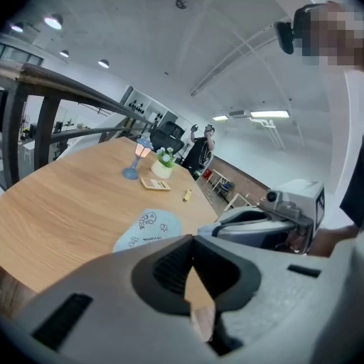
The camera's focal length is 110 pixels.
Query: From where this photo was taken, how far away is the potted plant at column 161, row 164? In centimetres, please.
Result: 61.9 cm
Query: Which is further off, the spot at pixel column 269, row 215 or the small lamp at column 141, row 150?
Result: The small lamp at column 141, row 150
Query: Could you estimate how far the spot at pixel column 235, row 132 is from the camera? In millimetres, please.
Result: 4685 mm
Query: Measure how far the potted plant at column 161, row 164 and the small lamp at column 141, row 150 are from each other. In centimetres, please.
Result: 21.6 cm
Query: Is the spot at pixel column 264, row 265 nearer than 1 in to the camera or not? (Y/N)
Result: N
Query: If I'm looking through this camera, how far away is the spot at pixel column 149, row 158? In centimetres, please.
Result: 84.2 cm
